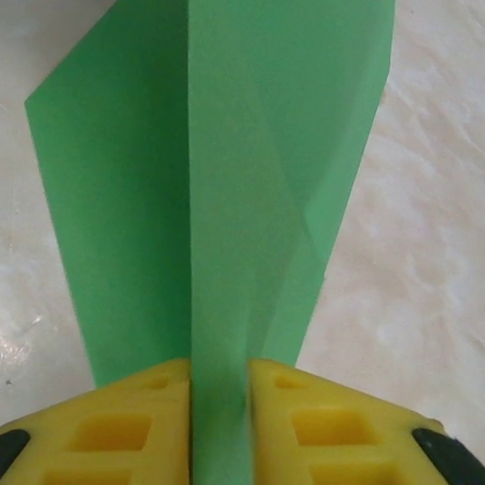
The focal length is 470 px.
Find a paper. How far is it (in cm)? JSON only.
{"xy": [284, 12], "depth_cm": 12.4}
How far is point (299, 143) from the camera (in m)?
0.138
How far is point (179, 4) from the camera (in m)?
0.160
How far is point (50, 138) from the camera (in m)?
0.125
